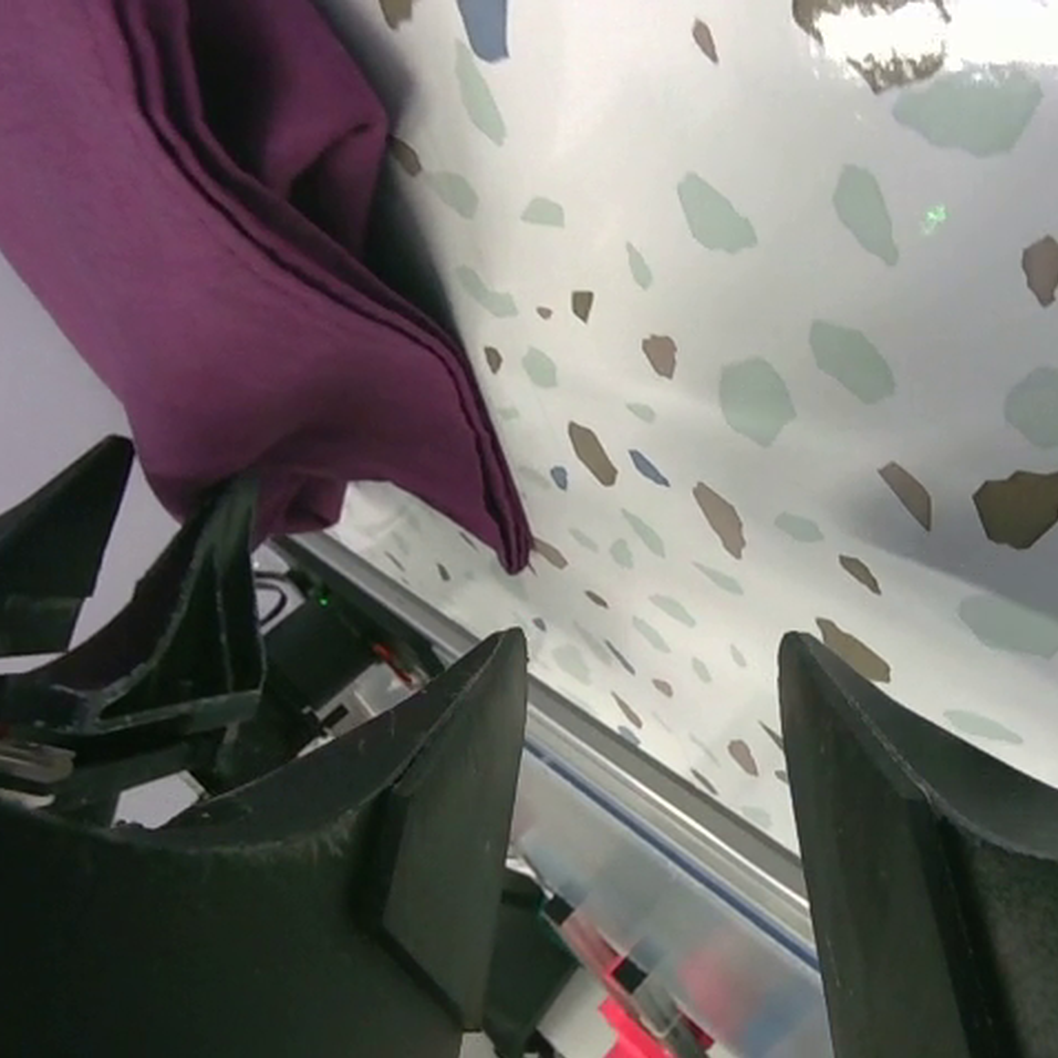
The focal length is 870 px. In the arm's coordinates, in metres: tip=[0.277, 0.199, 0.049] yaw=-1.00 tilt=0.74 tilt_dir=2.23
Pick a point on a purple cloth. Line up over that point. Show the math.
Purple cloth: at (167, 160)
Spot straight below the gripper: (798, 507)
Offset right in the image ≈ -0.120 m
Offset up in the image ≈ 0.044 m
Image right, in the arm's axes = (cos(yaw), sin(yaw)) = (cos(-1.00), sin(-1.00)) = (0.540, -0.841)
Image up, in the arm's axes = (-sin(yaw), cos(yaw)) = (0.841, 0.540)
Move = offset right × image right + offset up × image up = -0.120 × (0.540, -0.841) + 0.044 × (0.841, 0.540) = (-0.028, 0.125) m
Target = tip + move = (0.277, 0.199) + (-0.028, 0.125) = (0.249, 0.324) m
Length of the move = √((-0.028)² + 0.125²) = 0.128 m
Already lined up (within 0.02 m)? 0.128 ≥ 0.02, so no
